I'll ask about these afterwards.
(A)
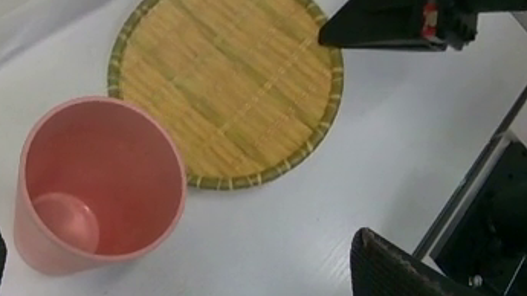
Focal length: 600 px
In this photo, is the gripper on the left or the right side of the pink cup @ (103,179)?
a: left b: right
b

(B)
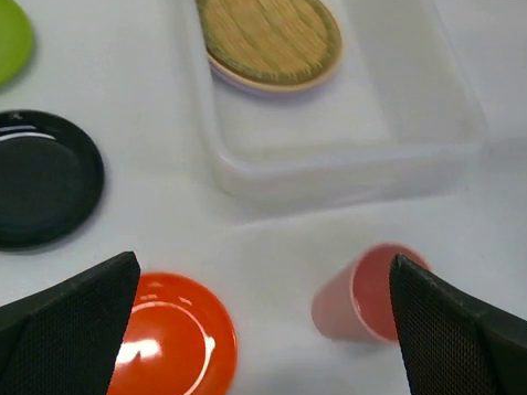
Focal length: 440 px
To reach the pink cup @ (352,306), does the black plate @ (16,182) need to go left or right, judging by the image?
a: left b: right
b

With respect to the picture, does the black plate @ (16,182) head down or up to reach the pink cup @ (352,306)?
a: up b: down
b

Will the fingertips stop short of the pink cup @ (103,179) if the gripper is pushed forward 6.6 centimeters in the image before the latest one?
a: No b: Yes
b

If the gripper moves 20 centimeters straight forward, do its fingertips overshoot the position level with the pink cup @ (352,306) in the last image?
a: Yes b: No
a

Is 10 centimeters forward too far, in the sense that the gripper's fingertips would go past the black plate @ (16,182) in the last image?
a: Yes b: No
b

